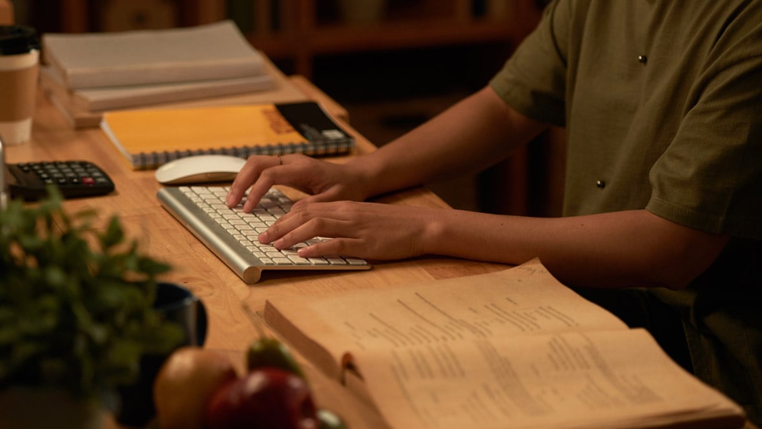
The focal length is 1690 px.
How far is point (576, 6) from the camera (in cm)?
206.9
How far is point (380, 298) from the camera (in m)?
1.554
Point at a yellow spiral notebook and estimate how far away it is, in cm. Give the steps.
Location: (225, 132)
Edge pixels: (106, 134), (353, 137)
Apparent span = sqrt((353 - 106)**2 + (137 - 134)**2) = 247 px
Real span ~ 30.4 cm
Depth = focal length * real span / apparent span = 1690 * 30.4 / 247 = 208.0 cm
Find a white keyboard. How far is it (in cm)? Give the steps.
Location: (244, 231)
Edge pixels: (157, 195), (369, 267)
Apparent span = sqrt((369 - 157)**2 + (267 - 195)**2) = 224 px
Real span ~ 23.1 cm
Depth = focal length * real span / apparent span = 1690 * 23.1 / 224 = 174.3 cm
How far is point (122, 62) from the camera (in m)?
2.275
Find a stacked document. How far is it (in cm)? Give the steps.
Location: (151, 66)
Edge pixels: (42, 72), (268, 63)
Apparent span = sqrt((268 - 42)**2 + (72 - 63)**2) = 226 px
Real span ~ 30.6 cm
Depth = focal length * real span / apparent span = 1690 * 30.6 / 226 = 228.8 cm
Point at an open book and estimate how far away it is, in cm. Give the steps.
Location: (501, 367)
Edge pixels: (268, 322), (742, 413)
Apparent span = sqrt((742 - 268)**2 + (413 - 322)**2) = 483 px
Real span ~ 40.4 cm
Depth = focal length * real span / apparent span = 1690 * 40.4 / 483 = 141.4 cm
